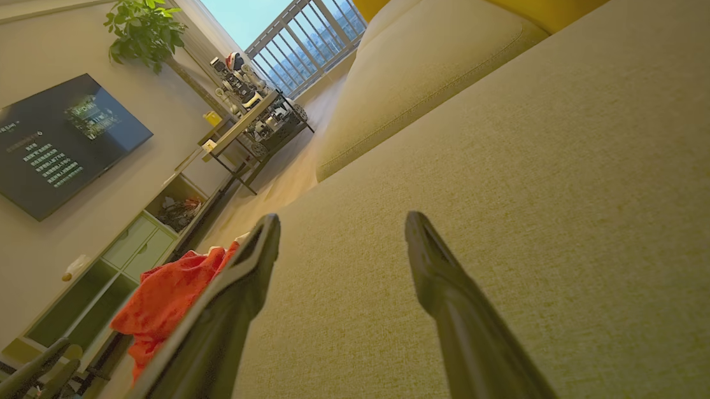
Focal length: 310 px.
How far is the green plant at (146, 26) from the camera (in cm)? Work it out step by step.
Real span: about 74.8 cm
Opposite edges: (114, 61), (165, 7)
Apparent span = sqrt((165 - 114)^2 + (61 - 7)^2) = 74 px
Depth = focal length * real span / apparent span = 310 * 74.8 / 74 = 313.4 cm
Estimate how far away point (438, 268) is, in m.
0.080
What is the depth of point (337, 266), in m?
0.315
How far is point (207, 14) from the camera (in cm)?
385.4
